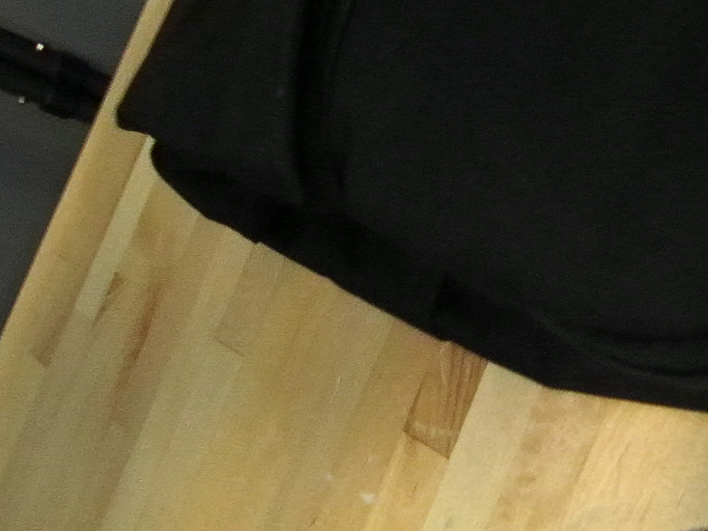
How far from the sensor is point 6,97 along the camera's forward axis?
0.799 meters

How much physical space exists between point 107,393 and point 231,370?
10.4 centimetres

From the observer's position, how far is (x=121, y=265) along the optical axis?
59.3 centimetres

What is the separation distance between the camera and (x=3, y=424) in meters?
0.640

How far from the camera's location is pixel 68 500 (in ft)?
1.846

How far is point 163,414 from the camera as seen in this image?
520 millimetres

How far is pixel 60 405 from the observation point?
599 mm

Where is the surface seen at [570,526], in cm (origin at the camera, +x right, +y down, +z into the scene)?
(7.2, 8.7, 32.9)

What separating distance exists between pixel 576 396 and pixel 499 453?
0.038 m

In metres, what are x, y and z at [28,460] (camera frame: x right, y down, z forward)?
(-0.179, 0.108, 0.605)

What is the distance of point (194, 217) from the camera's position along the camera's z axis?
1.812ft

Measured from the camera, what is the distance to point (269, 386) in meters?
0.466

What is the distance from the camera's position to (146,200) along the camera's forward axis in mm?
595

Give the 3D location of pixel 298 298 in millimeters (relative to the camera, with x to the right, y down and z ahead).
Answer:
(-23, 15, 468)
